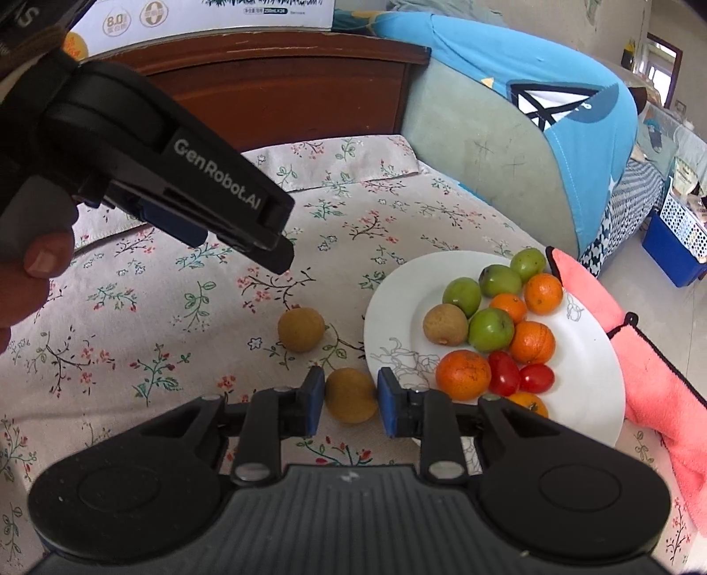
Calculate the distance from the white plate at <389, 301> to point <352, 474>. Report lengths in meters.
About 0.173 m.

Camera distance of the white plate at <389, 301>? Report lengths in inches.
About 8.8 in.

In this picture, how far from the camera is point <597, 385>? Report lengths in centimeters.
About 18.3 cm.

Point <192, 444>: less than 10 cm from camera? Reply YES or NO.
YES.

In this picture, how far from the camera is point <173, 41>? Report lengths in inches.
About 7.6 in.

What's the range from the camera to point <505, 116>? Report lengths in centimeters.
About 31.9 cm.

